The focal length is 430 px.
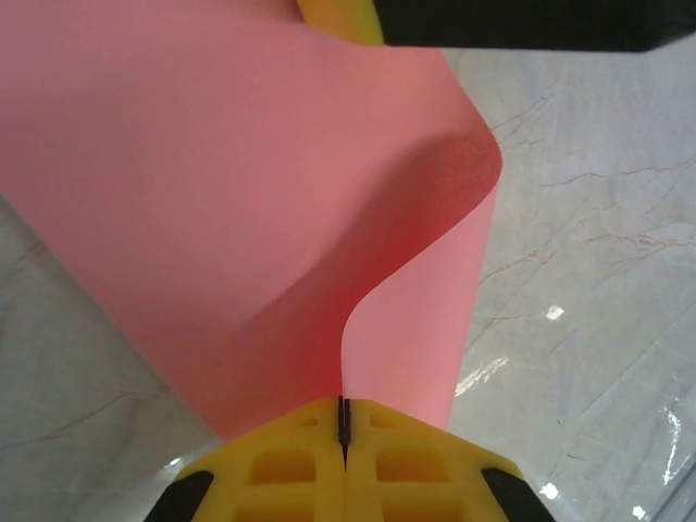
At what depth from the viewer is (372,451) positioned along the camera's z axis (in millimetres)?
69

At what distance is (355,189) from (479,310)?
63 millimetres

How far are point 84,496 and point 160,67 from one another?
0.276ft

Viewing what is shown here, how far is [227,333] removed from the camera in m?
0.090

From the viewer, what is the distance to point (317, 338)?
9.8 centimetres

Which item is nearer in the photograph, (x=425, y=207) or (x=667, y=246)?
(x=425, y=207)

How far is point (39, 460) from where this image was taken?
80 millimetres

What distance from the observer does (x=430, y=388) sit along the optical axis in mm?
111

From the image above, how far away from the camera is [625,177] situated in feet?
0.532

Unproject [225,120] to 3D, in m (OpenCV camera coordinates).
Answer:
(-0.022, -0.027, 0.080)

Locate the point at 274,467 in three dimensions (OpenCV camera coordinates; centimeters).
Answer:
(-1.1, 3.4, 7.1)

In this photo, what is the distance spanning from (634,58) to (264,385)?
170mm

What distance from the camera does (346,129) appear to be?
9.2 cm

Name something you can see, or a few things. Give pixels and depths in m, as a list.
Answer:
- salmon-pink folded paper sheet (273, 218): 0.088 m

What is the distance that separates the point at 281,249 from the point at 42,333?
4.7cm

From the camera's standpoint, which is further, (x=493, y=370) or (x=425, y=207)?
(x=493, y=370)

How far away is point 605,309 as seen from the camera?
6.66 inches

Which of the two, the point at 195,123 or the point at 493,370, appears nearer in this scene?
the point at 195,123
